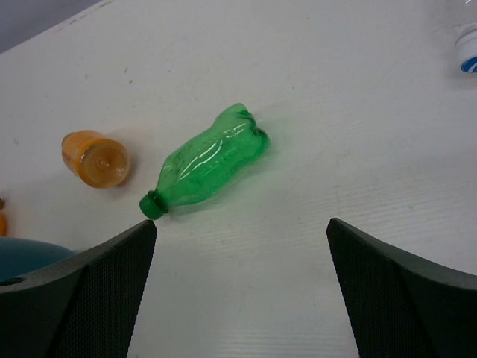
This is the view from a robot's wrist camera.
[request] Which direction, right or left, would a camera pan that heads toward the small orange bottle at x=93, y=156?
[reply] left
[request] Would a person facing the camera see the green bottle at x=203, y=165 to the left of the small orange bottle at x=93, y=156?
[reply] yes
[request] Would moving the gripper left in the camera's view bring it closer to the green bottle at x=203, y=165?
[reply] yes
